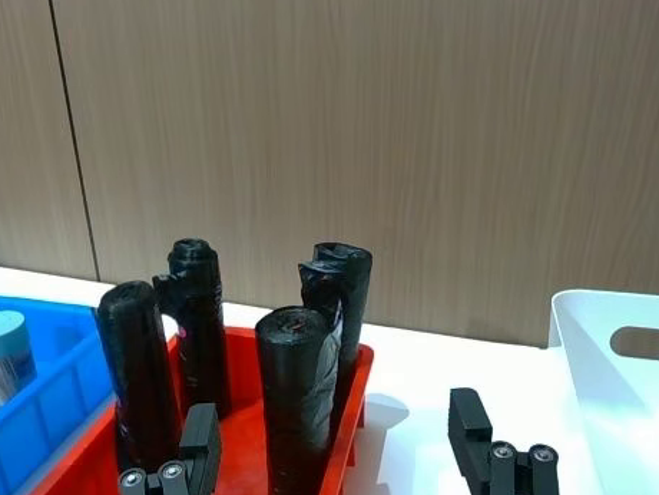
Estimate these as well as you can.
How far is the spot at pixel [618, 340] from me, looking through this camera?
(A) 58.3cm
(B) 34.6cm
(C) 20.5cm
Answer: A
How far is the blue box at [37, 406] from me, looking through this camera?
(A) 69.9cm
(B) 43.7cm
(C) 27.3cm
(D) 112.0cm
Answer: B
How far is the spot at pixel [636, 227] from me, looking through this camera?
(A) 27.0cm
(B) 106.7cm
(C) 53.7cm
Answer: C
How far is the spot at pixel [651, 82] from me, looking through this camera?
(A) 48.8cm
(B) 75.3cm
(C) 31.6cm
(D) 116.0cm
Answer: A
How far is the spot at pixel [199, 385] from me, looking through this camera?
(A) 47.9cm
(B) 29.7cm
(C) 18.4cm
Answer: A
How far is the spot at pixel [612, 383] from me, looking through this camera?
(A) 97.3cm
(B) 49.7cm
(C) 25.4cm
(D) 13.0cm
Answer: B
